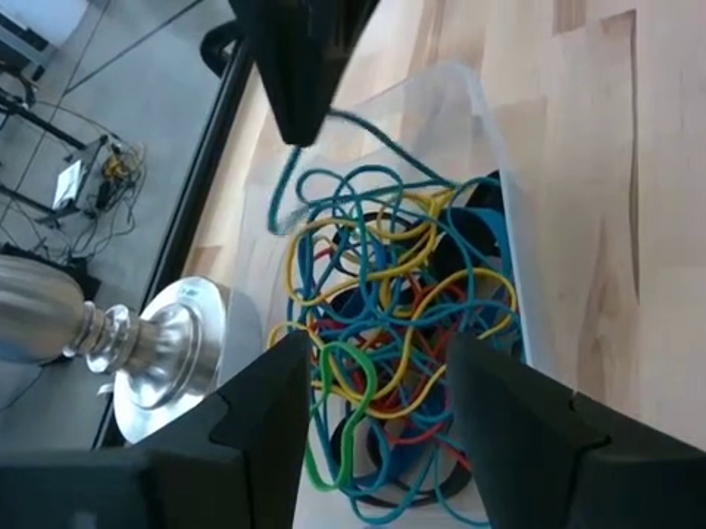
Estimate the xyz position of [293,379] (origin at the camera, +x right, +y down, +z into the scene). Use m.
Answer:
(-0.010, 0.020, 0.081)

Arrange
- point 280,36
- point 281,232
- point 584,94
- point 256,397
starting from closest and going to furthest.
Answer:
point 256,397
point 280,36
point 584,94
point 281,232

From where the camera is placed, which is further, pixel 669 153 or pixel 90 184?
pixel 90 184

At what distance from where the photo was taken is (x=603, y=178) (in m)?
0.238

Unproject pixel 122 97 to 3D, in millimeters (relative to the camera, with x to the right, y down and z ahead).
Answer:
(-1672, -1210, 3388)

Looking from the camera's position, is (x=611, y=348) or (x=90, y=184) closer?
(x=611, y=348)

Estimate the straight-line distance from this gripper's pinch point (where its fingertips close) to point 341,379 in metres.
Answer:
0.113

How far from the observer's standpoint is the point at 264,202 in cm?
40.5

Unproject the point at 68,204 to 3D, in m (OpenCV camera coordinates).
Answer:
(-1.797, -0.375, 2.928)

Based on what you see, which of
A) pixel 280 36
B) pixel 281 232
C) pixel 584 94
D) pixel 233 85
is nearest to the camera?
pixel 280 36

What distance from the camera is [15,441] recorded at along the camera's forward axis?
2.304 meters

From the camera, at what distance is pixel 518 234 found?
0.830 feet

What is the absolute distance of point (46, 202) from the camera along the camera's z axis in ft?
10.412

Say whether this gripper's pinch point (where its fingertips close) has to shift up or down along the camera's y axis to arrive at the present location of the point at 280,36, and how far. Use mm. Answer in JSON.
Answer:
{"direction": "up", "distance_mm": 103}

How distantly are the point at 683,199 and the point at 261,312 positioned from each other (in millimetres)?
262

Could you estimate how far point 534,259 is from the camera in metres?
0.242

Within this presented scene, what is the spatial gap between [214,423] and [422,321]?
0.152m

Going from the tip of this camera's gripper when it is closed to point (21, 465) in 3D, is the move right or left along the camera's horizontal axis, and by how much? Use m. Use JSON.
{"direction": "left", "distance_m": 0.031}

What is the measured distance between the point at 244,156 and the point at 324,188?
0.130 metres

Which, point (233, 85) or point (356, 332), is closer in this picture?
point (356, 332)

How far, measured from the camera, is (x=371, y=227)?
235 mm

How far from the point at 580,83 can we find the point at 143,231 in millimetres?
2472

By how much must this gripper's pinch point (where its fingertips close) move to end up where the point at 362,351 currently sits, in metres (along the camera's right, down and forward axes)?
(-0.002, 0.019, 0.106)

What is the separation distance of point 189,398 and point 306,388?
246mm

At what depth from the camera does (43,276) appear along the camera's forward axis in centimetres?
26.9

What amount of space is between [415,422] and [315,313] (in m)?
0.070

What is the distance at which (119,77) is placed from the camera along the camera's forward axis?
362.8 cm
